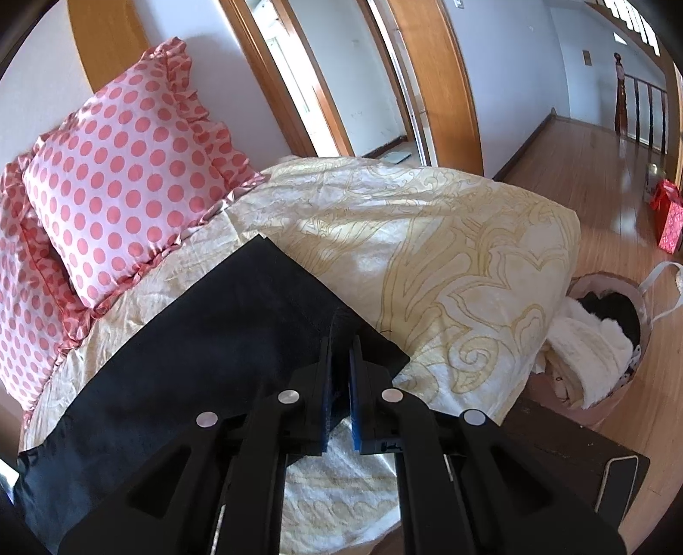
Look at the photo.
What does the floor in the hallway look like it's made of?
It looks like wood or wood-look boards.
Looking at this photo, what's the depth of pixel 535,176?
142.0 cm
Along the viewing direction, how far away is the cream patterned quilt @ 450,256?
15.5 cm
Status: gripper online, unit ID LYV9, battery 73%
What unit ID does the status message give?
The unit ID is LYV9.
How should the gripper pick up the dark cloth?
Pinch a edge or fold of it between the fingers and lift slowly so it doesn't drag the bed cover along.
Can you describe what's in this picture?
A gripper is held over a dark piece of cloth on a bed with a patterned cover and polka-dot pillows, with a basket of fabric items on the floor and a hallway beyond.
